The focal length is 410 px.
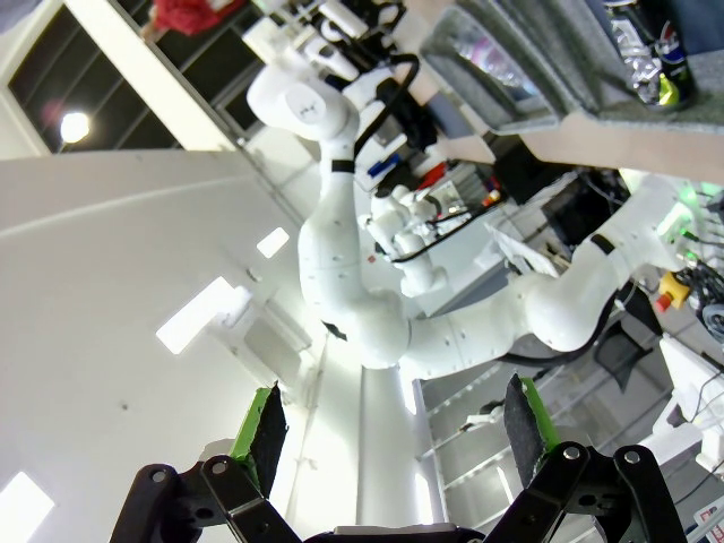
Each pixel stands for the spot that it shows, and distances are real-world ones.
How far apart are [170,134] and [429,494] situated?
221.17 inches

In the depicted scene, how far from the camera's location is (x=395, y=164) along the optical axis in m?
5.562

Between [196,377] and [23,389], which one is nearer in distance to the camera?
[23,389]

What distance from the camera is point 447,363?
0.703m

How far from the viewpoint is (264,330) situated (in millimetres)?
3009

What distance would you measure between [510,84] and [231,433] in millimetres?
2048

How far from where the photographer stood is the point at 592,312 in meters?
0.631

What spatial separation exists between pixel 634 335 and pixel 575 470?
2.839 metres

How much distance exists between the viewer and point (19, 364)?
3.936 ft

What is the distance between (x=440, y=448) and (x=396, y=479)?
0.810 metres

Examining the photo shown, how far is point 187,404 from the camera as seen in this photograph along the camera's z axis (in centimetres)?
190.8

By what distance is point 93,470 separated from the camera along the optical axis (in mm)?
1226

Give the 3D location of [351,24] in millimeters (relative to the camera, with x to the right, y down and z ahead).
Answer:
(-12, -380, 529)

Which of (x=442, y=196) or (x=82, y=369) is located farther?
(x=442, y=196)

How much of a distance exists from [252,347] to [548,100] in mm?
2571

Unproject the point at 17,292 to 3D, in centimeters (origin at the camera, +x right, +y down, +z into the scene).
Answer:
(-148.6, 4.2, 136.4)

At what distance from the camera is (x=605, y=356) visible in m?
2.285

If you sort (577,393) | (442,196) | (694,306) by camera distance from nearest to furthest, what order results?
(694,306), (442,196), (577,393)

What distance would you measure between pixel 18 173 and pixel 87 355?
114.4 cm

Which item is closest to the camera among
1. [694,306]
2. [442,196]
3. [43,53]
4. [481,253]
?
[694,306]

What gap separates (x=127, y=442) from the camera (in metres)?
1.453

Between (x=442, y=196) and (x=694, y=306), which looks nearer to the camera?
(x=694, y=306)

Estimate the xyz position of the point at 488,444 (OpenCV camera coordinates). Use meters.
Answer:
(1.103, 1.383, 3.271)
